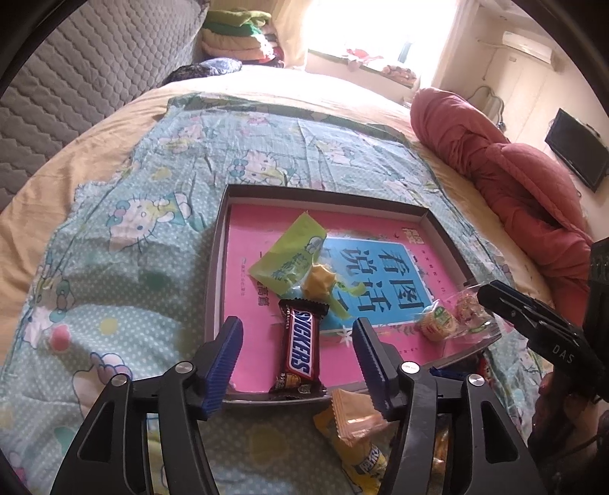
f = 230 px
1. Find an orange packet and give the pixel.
x=356, y=417
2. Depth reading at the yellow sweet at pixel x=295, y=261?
211 mm.
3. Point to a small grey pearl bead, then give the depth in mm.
Not in view.
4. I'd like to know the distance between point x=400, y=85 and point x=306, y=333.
3188 mm.
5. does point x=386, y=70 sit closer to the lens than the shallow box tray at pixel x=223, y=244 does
No.
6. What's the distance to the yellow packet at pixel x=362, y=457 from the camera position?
114 mm.
